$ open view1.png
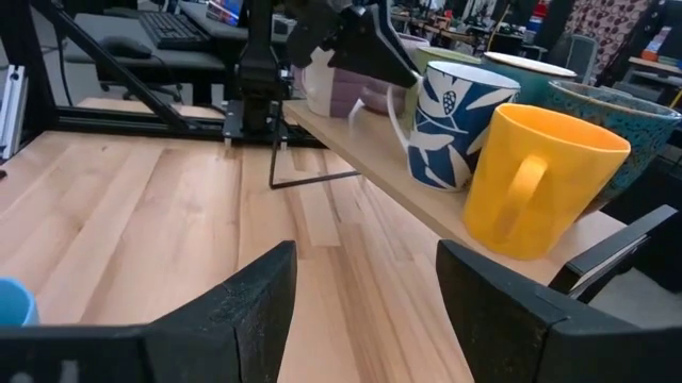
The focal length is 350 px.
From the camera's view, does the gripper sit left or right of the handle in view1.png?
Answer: left
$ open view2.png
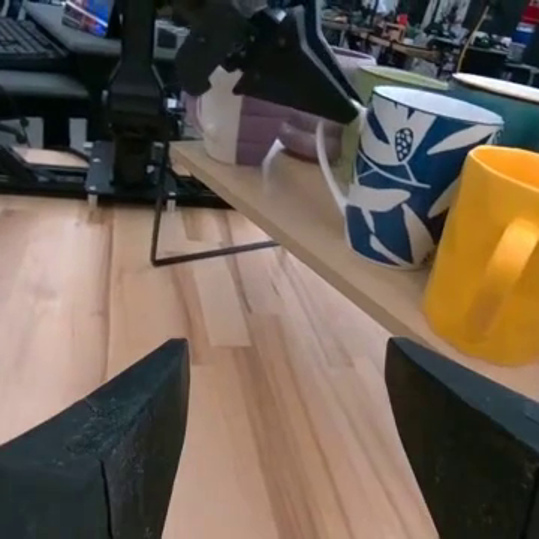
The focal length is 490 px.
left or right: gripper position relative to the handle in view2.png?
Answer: left
